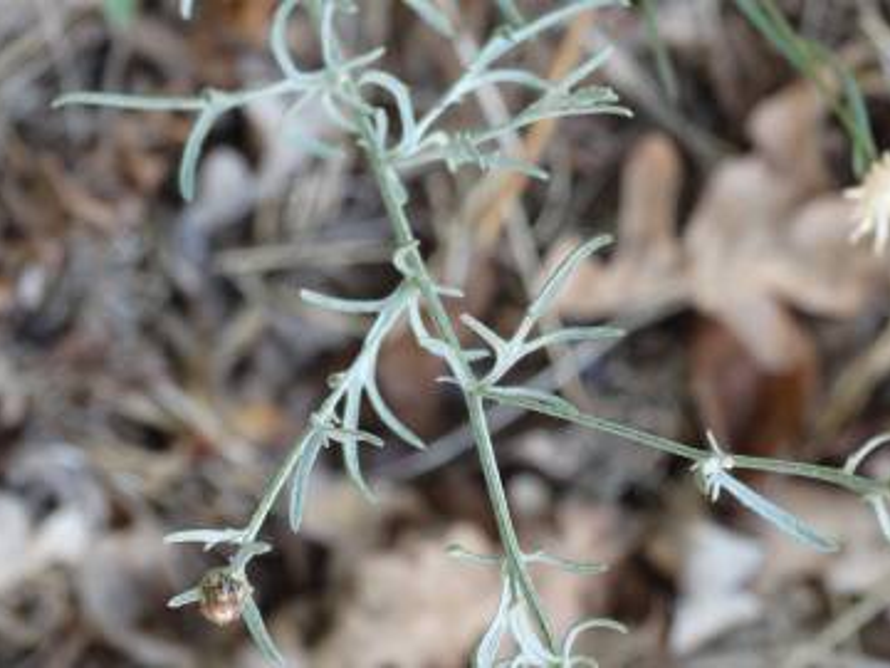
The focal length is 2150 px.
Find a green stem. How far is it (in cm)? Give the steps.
Position in the image: (461, 374)
Edges: (362, 112), (550, 642)
Apparent size = √((550 − 362)² + (642 − 112)²) = 562 px
Physical size ≈ 9.9 cm
Distance = focal length × physical size ÷ apparent size = 2150 × 9.9 ÷ 562 = 37.9 cm
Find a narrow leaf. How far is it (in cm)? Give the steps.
Position in the image: (129, 102)
Edges: (55, 100), (203, 105)
Apparent size = √((203 − 55)² + (105 − 100)²) = 148 px
Physical size ≈ 2.7 cm
Distance = focal length × physical size ÷ apparent size = 2150 × 2.7 ÷ 148 = 39.2 cm
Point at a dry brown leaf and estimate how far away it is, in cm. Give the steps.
Position in the image: (777, 238)
Edges: (772, 372), (782, 92)
Apparent size = √((782 − 772)² + (372 − 92)²) = 280 px
Physical size ≈ 7.5 cm
Distance = focal length × physical size ÷ apparent size = 2150 × 7.5 ÷ 280 = 57.6 cm
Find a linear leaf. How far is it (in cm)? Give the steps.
Position in the image: (775, 513)
Edges: (715, 476), (836, 550)
Apparent size = √((836 − 715)² + (550 − 476)²) = 142 px
Physical size ≈ 2.3 cm
Distance = focal length × physical size ÷ apparent size = 2150 × 2.3 ÷ 142 = 34.8 cm
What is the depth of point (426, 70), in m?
0.571
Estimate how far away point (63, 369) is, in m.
0.560
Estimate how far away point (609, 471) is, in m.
0.578
